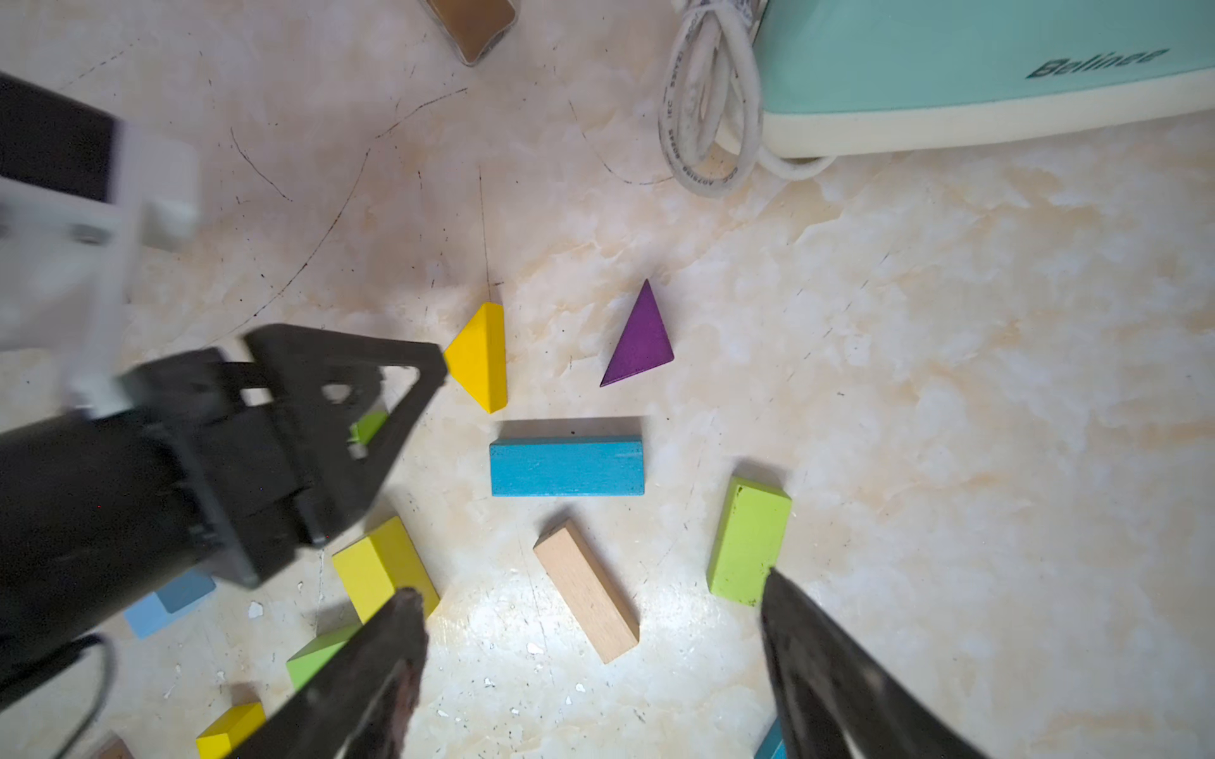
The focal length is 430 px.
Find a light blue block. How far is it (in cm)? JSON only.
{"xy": [533, 465], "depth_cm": 24.7}
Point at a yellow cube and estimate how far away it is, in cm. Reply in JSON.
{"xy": [377, 567], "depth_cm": 24.8}
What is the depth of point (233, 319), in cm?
28.9
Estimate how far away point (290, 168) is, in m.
0.278
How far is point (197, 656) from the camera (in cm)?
30.4
